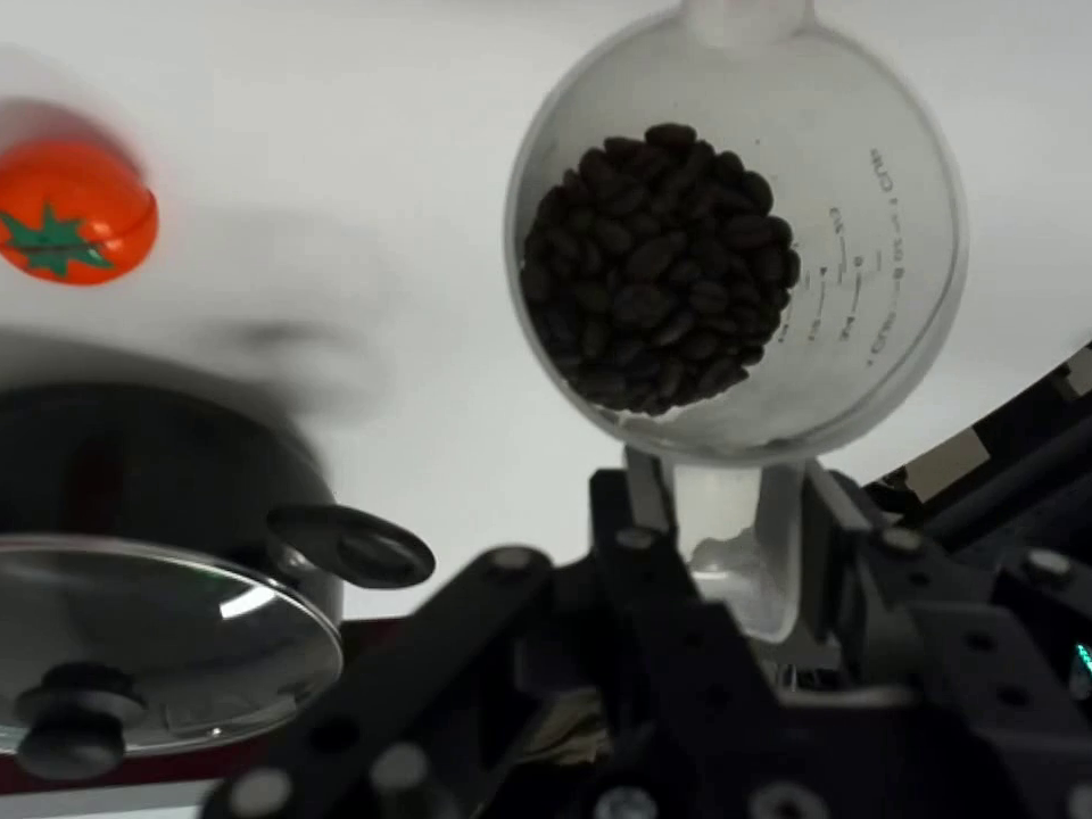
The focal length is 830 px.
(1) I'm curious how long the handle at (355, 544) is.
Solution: 3.2 inches
